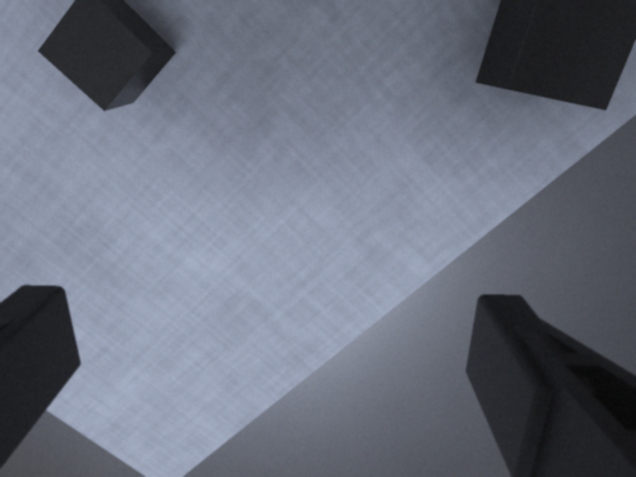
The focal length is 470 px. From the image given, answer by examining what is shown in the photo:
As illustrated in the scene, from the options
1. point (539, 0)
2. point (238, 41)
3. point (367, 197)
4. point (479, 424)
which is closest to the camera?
point (539, 0)

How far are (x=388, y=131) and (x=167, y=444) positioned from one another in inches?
7.62

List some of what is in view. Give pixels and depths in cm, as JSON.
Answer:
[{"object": "cube", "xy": [106, 51], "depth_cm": 14.8}, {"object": "block", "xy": [560, 49], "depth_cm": 14.0}]

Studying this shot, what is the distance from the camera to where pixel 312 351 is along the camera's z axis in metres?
0.221

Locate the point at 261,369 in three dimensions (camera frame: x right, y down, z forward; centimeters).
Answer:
(-2.7, 6.3, 22.5)

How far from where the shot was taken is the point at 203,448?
0.244 meters

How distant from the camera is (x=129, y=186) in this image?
191mm

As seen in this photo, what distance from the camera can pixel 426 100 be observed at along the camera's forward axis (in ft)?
0.582

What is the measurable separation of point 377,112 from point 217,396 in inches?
6.11

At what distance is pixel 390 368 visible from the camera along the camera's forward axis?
226 mm

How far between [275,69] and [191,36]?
0.106ft

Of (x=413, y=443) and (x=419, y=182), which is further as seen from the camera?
(x=413, y=443)

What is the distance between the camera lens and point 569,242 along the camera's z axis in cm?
20.1

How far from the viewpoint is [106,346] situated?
221mm

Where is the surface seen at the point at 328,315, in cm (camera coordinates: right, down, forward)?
(0.5, 3.5, 21.3)

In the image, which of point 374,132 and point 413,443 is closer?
point 374,132

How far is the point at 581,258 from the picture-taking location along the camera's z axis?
0.669ft

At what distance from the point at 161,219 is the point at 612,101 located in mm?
185
